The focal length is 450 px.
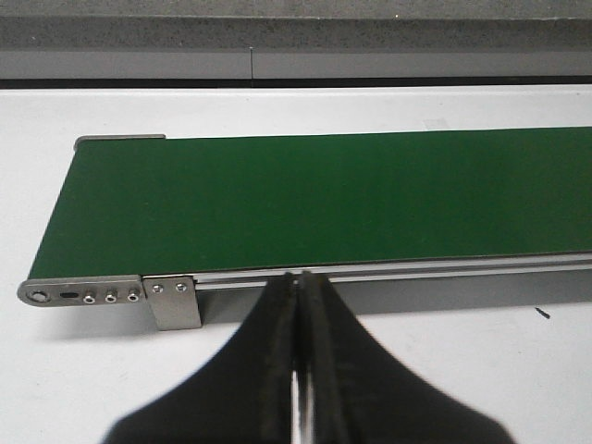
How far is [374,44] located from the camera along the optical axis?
56.9cm

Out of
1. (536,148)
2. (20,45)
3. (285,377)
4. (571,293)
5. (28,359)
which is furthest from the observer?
(20,45)

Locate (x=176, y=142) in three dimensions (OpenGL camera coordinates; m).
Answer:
(-0.109, 0.053, -0.410)

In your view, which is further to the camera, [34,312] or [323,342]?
[34,312]

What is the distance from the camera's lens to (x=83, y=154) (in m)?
0.395

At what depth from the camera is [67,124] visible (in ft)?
1.734

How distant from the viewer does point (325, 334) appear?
8.5cm

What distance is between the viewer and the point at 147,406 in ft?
0.202

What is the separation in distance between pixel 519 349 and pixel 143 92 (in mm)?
501

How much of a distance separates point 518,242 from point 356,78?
34.3 cm

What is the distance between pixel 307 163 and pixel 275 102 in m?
0.208

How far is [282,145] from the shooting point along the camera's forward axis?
41.4 centimetres

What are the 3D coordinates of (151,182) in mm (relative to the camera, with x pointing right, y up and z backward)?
(-120, 15, -374)

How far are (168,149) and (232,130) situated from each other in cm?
14.3

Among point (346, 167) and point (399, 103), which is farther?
point (399, 103)

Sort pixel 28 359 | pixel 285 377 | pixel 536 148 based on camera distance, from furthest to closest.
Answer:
pixel 536 148 → pixel 28 359 → pixel 285 377

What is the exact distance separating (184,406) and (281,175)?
12.95 inches

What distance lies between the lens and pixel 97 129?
52.5cm

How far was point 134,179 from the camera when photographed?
37.6cm

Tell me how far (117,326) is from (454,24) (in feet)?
1.612

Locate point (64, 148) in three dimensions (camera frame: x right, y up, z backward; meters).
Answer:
(-0.255, 0.058, -0.501)

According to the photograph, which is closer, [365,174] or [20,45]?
[365,174]

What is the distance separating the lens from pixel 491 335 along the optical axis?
1.199ft
